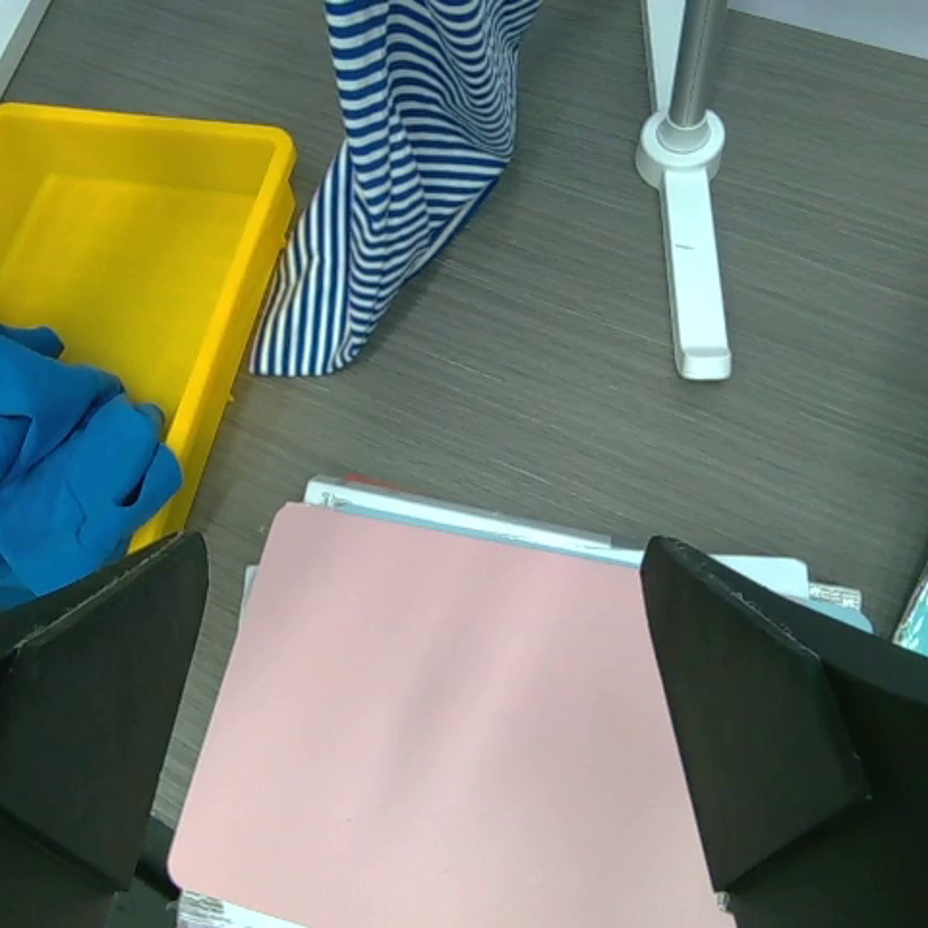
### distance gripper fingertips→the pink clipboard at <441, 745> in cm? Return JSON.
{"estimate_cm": 29.1}

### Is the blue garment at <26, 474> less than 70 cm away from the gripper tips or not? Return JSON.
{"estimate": true}

